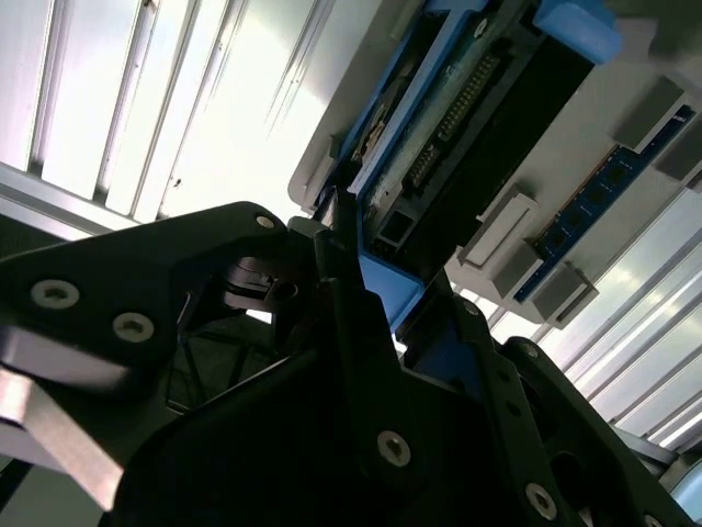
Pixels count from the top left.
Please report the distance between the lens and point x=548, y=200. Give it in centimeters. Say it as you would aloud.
Twenty-seven centimetres

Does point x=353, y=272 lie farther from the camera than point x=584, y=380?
No

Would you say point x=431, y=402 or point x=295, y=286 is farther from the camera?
Point x=295, y=286

